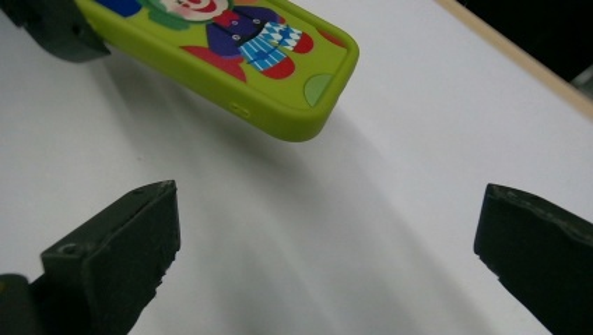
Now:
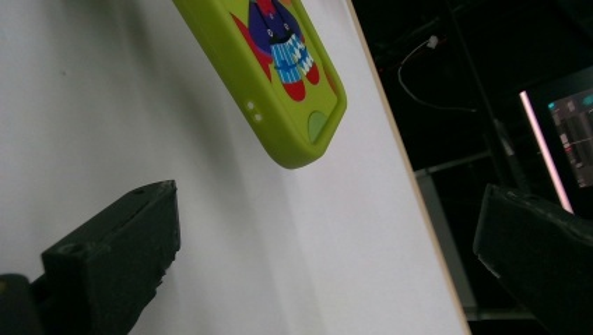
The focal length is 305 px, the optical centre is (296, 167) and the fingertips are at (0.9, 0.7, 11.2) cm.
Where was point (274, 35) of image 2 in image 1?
[242, 36]
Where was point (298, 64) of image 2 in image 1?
[280, 45]
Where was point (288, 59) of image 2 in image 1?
[265, 47]
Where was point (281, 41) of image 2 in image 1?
[252, 36]
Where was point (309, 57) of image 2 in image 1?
[295, 32]
